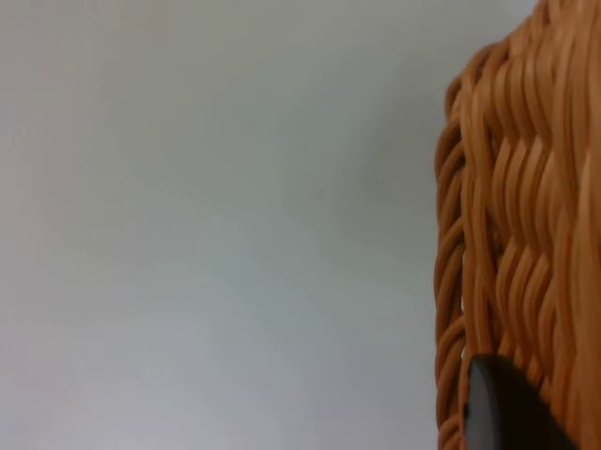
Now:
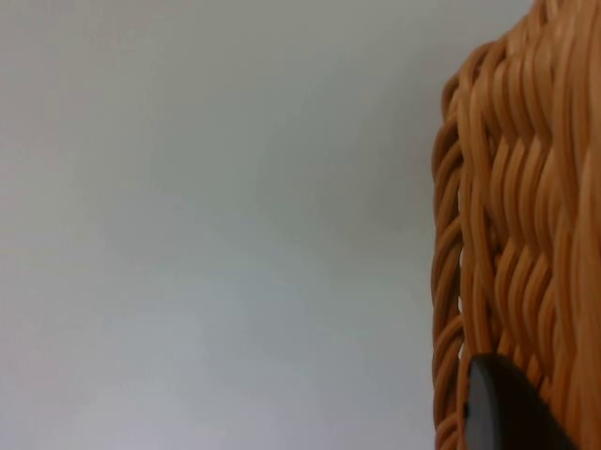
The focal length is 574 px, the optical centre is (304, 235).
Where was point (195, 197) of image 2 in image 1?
[126, 187]
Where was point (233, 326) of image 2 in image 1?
[178, 300]
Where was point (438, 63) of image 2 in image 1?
[340, 41]
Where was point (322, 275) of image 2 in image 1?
[257, 245]
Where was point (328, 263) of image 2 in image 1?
[261, 234]
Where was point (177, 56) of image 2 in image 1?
[91, 62]
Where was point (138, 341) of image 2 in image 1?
[89, 323]
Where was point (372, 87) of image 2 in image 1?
[280, 70]
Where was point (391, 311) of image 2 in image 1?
[327, 272]
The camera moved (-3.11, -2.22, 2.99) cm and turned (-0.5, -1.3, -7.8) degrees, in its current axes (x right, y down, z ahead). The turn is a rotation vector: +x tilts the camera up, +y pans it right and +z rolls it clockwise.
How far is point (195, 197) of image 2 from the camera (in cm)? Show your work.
Same point in image 1: (126, 187)
Lens distortion: small
Without the rotation = (126, 187) rotated by (0.5, 1.3, 7.8) degrees = (148, 160)
Parallax in x = 148 − 195 = -47 px
Pixels from centre = 148 − 304 = -156 px
Depth = (focal length × move right − pixels from centre × move ahead) ÷ parallax = (574 × (-3.11) − (-156) × 2.99) ÷ (-47) = (-1785.14 − (-466.44)) ÷ (-47) = -1318.7 ÷ (-47) = 28.1 cm
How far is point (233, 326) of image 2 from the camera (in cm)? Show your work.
Same point in image 1: (178, 300)
Lens distortion: small
Without the rotation = (178, 300) rotated by (0.5, 1.3, 7.8) degrees = (184, 278)
Parallax in x = 184 − 233 = -49 px
Pixels from centre = 184 − 304 = -120 px
Depth = (focal length × move right − pixels from centre × move ahead) ÷ parallax = (574 × (-3.11) − (-120) × 2.99) ÷ (-49) = (-1785.14 − (-358.8)) ÷ (-49) = -1426.34 ÷ (-49) = 29.1 cm
